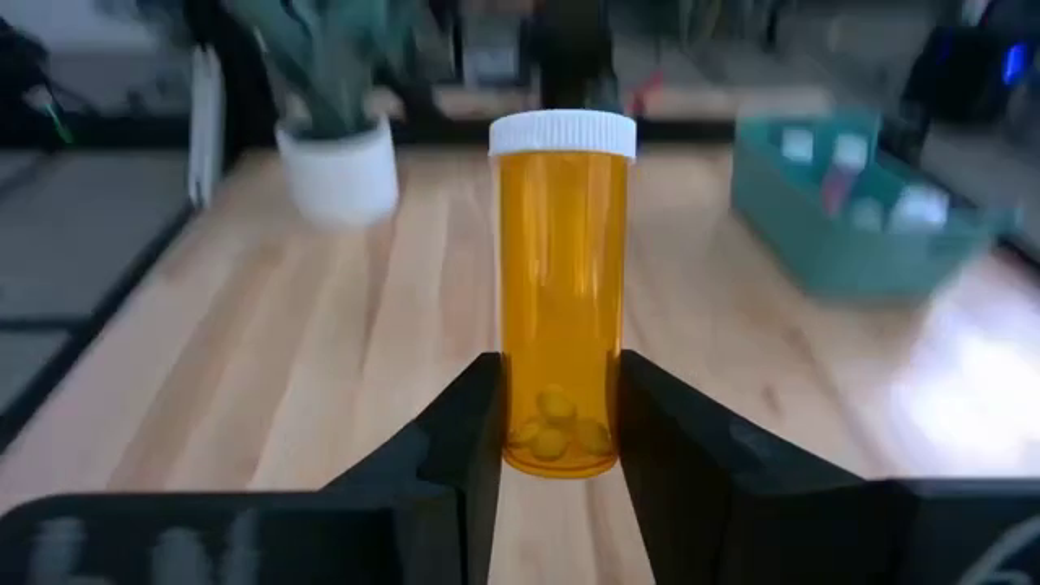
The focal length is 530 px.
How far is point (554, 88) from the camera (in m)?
0.57
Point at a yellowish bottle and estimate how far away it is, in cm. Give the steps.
Location: (561, 148)
Endpoints: (563, 111), (563, 476)
Size in the image = 476 − 111 = 365 px
Physical size ≈ 6.3 cm
Distance = focal length × physical size / size in the image = 530 × 6.3 / 365 = 9.1 cm
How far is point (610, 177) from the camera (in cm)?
9.1
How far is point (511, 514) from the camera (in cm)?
26.6
